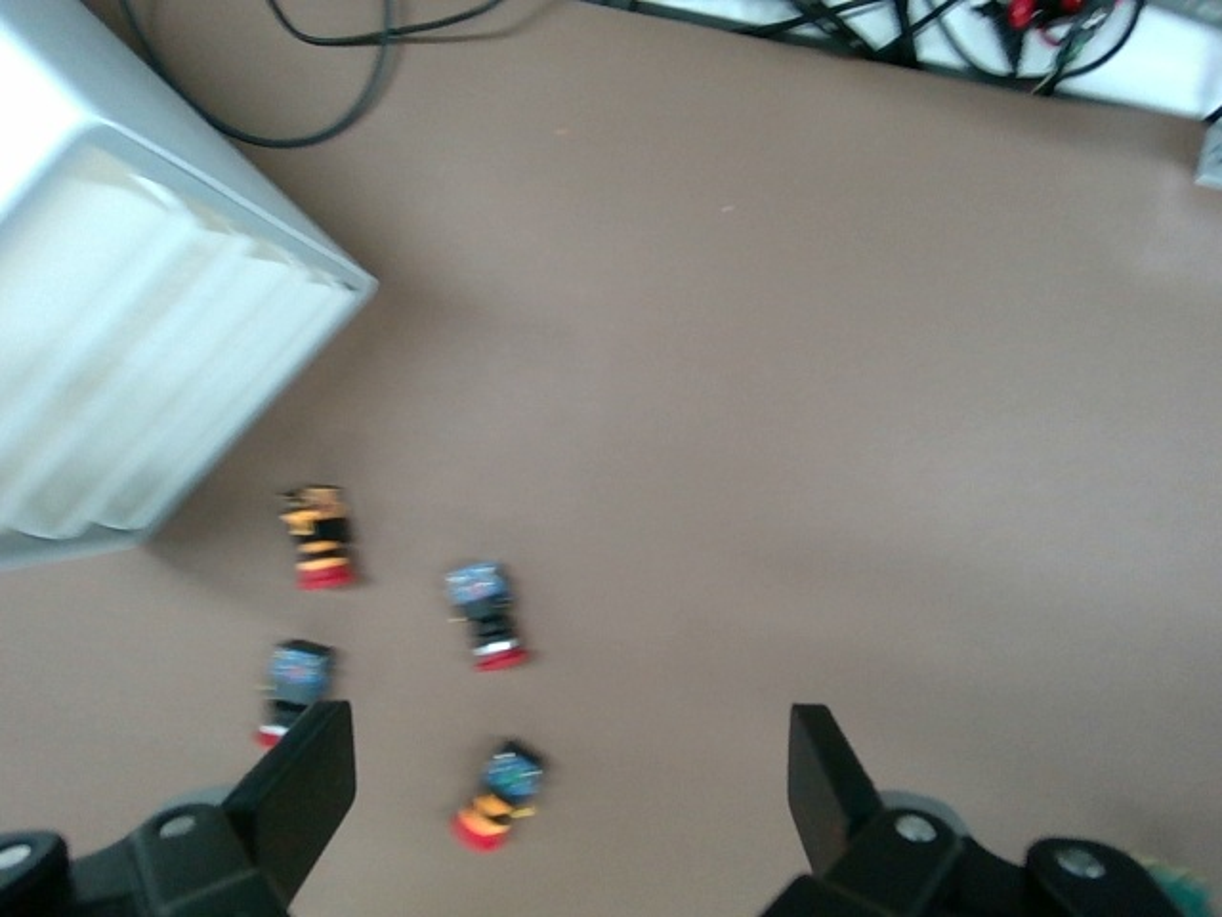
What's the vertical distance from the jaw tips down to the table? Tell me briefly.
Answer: The tips are 39.9 centimeters up.
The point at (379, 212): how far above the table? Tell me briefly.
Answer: Its height is 0.0 centimeters.
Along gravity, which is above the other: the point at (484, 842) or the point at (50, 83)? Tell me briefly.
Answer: The point at (50, 83) is higher.
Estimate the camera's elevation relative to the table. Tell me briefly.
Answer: It's 56.2 centimeters up.
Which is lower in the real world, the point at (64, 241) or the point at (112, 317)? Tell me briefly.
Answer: It's the point at (112, 317).
